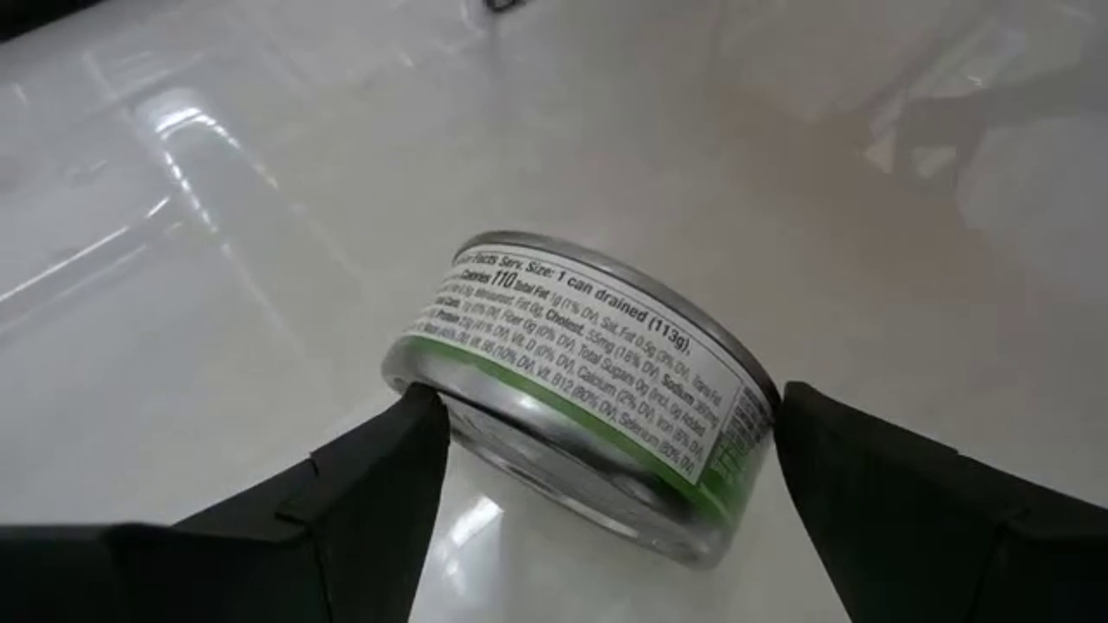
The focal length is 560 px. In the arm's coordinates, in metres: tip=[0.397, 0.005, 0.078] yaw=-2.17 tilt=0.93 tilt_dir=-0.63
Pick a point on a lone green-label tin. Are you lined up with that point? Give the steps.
Lone green-label tin: at (580, 385)
Spot straight below the gripper: (611, 415)
Gap right in the image: about -0.008 m
Gap up in the image: about -0.004 m
Image right, in the arm's axes = (cos(yaw), sin(yaw)) = (cos(-2.17), sin(-2.17)) = (-0.564, -0.826)
Image up, in the arm's axes = (-sin(yaw), cos(yaw)) = (0.826, -0.564)
Move = gap right * image right + gap up * image up = -0.008 * (-0.564, -0.826) + (-0.004) * (0.826, -0.564) = (0.001, 0.009) m
New position = tip + move = (0.397, 0.005) + (0.001, 0.009) = (0.398, 0.014) m
Distance to move = sqrt(0.001^2 + 0.009^2) = 0.009 m
Lined up (within 0.02 m)? 0.009 < 0.02, so yes
